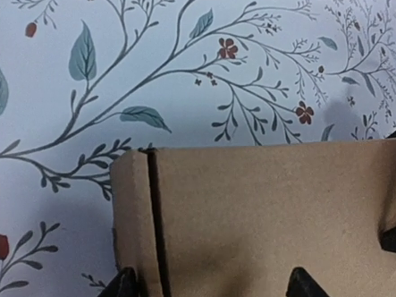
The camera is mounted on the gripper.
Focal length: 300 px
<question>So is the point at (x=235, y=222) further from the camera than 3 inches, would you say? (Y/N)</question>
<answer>Y</answer>
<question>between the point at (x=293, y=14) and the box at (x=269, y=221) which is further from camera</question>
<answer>point at (x=293, y=14)</answer>
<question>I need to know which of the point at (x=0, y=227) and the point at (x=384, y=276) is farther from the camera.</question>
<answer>point at (x=384, y=276)</answer>
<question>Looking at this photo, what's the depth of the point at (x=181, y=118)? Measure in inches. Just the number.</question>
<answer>6.3</answer>
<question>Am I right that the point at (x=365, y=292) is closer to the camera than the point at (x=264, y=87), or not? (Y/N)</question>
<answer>Y</answer>
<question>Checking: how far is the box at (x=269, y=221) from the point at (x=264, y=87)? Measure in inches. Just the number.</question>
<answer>4.1</answer>
